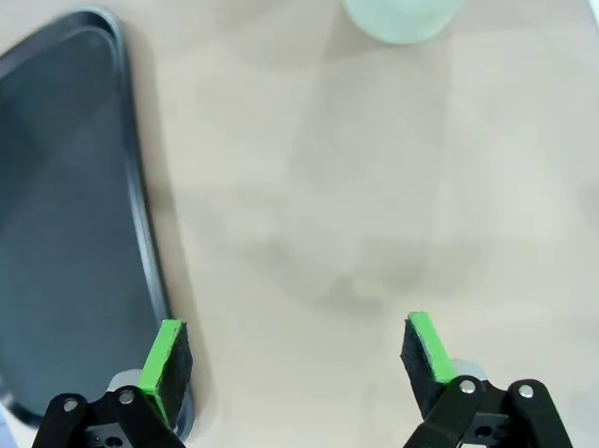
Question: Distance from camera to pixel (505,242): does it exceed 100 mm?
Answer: Yes

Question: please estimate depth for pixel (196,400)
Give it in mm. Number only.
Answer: 252

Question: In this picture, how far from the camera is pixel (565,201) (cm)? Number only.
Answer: 19.4

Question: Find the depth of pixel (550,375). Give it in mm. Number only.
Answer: 205

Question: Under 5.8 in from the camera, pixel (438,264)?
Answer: No

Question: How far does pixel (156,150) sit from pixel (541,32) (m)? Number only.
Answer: 0.260

